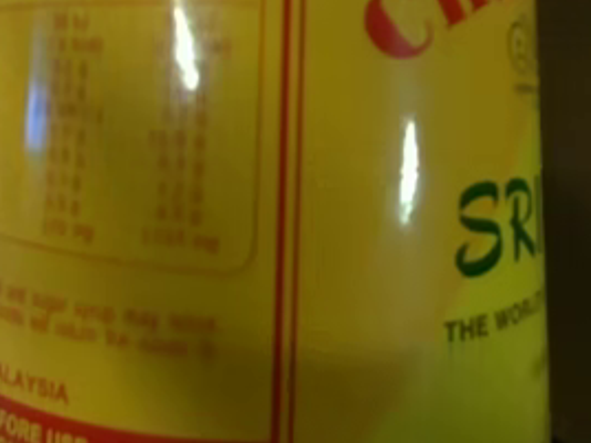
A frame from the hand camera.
how far away is the surface at (197, 303) from the camera in this shot
Reply in plain English.
=> Maybe 5.4cm.
Work out which of the surface at (351, 276) and the surface at (552, 155) is closer to the camera. Reply in plain English.
=> Looks like the surface at (351, 276).
Next, the distance between the surface at (298, 104) and the surface at (589, 397). Reply in plain English.
=> I get 27.7cm.
How far does the surface at (43, 422) lie from the point of view of this shot? Reply in plain English.
=> Looks like 5.6cm.
Can you measure the surface at (552, 155) to the surface at (448, 320)? Reply in plain English.
=> I'd say 26.6cm.
Does the gap between the lens and the surface at (448, 320) exceed 8cm? (yes/no)
=> No
